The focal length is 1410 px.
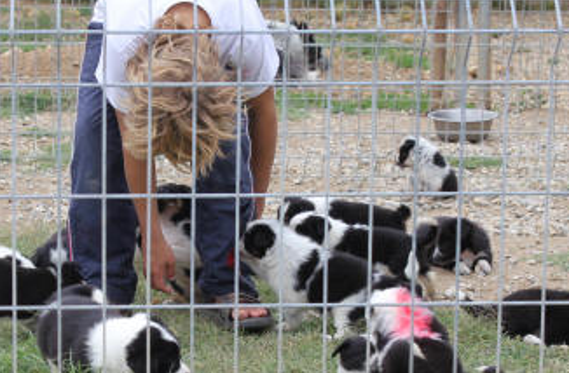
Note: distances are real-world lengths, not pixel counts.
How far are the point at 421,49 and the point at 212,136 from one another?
3.60 ft

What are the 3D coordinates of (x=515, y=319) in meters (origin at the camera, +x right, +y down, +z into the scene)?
(1.04, 0.61, 6.47)

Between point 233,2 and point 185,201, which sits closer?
point 233,2

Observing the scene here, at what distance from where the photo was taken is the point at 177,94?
4.28m

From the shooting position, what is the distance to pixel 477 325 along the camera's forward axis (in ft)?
21.5

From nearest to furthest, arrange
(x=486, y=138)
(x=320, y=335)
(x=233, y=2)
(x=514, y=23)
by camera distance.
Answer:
(x=514, y=23)
(x=233, y=2)
(x=320, y=335)
(x=486, y=138)

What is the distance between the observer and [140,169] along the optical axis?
17.6ft

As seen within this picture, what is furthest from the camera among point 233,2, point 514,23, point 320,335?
point 320,335

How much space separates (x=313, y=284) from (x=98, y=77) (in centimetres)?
178

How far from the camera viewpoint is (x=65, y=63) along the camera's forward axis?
11.5 m

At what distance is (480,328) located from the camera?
256 inches

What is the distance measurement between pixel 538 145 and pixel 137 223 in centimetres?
488

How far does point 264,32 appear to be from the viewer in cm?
354

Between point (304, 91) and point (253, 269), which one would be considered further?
point (304, 91)

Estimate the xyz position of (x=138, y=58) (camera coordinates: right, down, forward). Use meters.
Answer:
(-0.43, -0.38, 4.14)

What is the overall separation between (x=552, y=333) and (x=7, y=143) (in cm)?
506

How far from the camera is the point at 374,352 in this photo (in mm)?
5254

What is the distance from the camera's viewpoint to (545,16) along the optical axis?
44.2ft

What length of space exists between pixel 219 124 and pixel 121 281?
2328 millimetres

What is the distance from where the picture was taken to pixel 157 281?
5614 mm

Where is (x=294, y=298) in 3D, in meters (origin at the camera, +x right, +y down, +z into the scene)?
(0.05, 0.53, 6.69)

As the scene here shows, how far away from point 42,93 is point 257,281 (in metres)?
4.26
